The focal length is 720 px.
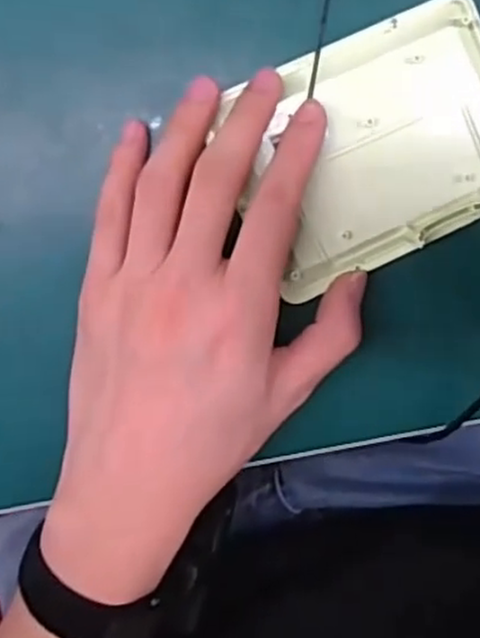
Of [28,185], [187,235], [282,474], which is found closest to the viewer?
[187,235]

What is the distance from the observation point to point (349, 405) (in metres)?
0.341

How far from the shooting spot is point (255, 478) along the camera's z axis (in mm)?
493

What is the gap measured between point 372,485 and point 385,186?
0.255m

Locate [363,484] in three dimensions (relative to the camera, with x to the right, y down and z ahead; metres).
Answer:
(0.085, 0.111, 0.495)

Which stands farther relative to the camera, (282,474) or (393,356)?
(282,474)

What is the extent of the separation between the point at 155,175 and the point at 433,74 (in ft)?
0.419

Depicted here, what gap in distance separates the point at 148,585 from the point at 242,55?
0.231 m

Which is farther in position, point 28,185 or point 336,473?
point 336,473

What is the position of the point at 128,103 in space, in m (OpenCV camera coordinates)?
(-0.048, -0.096, 0.319)

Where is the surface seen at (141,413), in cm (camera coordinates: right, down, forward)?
(-3.8, 3.6, 30.2)

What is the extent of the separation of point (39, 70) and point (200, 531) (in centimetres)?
21.9

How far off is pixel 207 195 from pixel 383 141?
0.082 metres

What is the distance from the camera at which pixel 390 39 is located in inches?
11.78

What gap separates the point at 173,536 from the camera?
318 millimetres

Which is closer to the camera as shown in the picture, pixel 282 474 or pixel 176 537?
pixel 176 537

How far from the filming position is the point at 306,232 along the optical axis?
315mm

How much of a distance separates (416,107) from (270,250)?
9.3 centimetres

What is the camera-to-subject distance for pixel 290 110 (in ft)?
0.990

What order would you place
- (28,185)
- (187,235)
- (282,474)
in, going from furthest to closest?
1. (282,474)
2. (28,185)
3. (187,235)

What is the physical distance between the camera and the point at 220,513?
355mm

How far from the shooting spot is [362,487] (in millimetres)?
495

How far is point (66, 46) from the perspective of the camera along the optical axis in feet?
1.023
